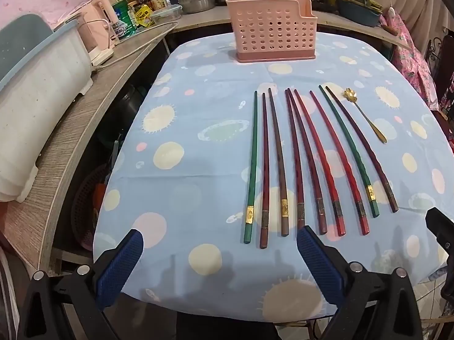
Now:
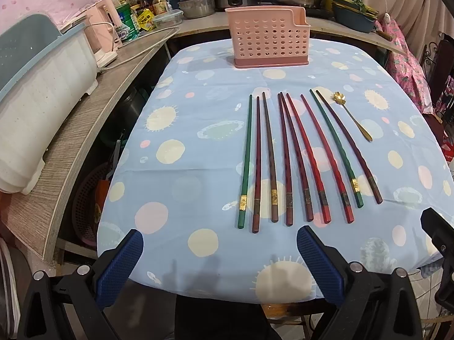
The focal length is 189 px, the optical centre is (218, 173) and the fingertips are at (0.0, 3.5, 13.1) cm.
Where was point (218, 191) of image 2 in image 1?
[221, 201]
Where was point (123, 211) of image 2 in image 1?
[119, 222]
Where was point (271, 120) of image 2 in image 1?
[279, 120]
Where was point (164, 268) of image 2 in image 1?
[163, 285]
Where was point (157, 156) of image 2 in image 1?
[153, 160]
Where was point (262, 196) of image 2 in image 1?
[271, 207]
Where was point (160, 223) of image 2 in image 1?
[158, 236]
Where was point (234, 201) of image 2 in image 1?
[240, 212]
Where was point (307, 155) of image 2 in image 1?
[319, 159]
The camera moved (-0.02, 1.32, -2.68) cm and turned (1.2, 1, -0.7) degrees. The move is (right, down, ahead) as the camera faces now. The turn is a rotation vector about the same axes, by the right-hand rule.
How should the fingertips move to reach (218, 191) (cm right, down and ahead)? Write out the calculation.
Match in image 1: (221, 201)
Lens distortion: small
Corrected for the turn = (221, 201) rotated by (-1.2, -1, 0.7) degrees = (217, 205)
Parallax in y = 205 − 191 = 14 px
Pixels from centre = 205 − 173 = 32 px
Depth = (focal length × move down − pixels from centre × move ahead) / parallax = (189 × 1.32 − 32 × (-2.68)) / 14 = (249.48 − (-85.76)) / 14 = 335.24 / 14 = 23.9 cm
Right of the camera = (x − centre x) × depth / focal length = (218 − 218) × 23.9 / 189 = 0.0 cm
Down from the camera = (y − centre y) × depth / focal length = (191 − 173) × 23.9 / 189 = 2.3 cm
From the fingertips = (right, down, depth) − fingertips = (0.0, 2.3, 23.9) − (0.0, 3.5, 13.1) = (0.0, -1.2, 10.8) cm
Between the fingers? no
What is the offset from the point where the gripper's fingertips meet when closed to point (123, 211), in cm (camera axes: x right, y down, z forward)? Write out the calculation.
Match in image 1: (119, 222)
Lens distortion: too large to triangulate
Depth ≈ 24.5 cm
Right of the camera ≈ -13.7 cm
Down from the camera ≈ 5.6 cm
From the fingertips = (right, down, depth) − fingertips = (-13.7, 5.6, 24.5) − (0.0, 3.5, 13.1) = (-13.7, 2.1, 11.4) cm
Between the fingers? no
